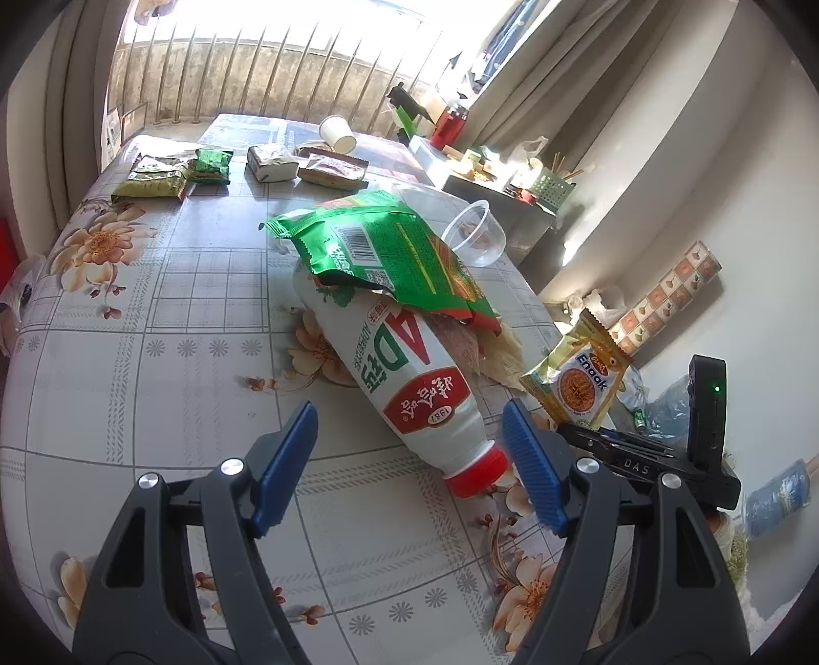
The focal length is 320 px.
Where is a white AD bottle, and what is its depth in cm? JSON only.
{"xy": [410, 374], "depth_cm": 17.3}
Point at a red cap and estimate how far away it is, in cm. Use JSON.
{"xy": [476, 473], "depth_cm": 16.7}
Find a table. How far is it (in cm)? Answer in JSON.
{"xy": [154, 333], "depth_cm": 16.8}
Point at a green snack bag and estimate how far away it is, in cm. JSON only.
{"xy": [394, 251], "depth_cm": 21.2}
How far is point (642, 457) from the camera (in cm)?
15.9
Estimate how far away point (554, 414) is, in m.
0.26
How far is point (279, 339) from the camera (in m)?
0.22
